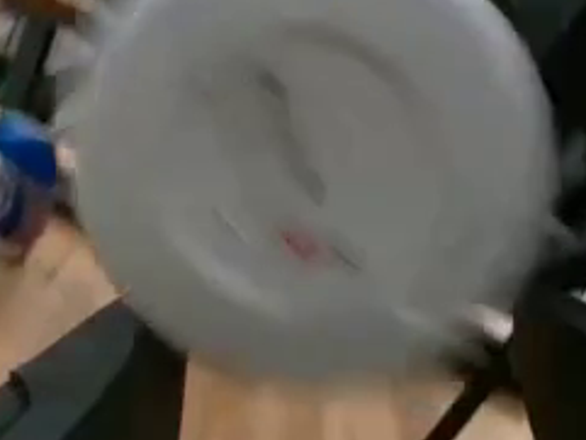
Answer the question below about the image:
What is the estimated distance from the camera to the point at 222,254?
0.269ft

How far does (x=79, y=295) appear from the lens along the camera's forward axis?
21.58 inches

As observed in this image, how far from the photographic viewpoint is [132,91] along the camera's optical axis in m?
0.079

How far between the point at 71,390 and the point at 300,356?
2.4 cm

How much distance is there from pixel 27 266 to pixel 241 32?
1.676ft

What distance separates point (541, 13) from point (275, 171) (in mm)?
164

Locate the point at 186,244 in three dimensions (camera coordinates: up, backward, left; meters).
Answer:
(-0.002, -0.082, 0.011)

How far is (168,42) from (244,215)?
0.062 feet

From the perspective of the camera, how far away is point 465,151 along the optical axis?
7.8cm

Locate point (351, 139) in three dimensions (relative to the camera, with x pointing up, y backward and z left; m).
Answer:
(0.008, -0.079, -0.006)

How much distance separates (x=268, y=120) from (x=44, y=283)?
49.6 cm

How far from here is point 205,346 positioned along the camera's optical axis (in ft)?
0.274

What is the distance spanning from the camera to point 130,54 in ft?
0.256

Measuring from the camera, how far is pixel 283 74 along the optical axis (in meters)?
0.078

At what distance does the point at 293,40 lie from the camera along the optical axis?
77 mm

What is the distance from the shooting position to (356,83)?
0.078m

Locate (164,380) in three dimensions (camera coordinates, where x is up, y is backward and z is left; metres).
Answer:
(-0.018, -0.091, 0.015)
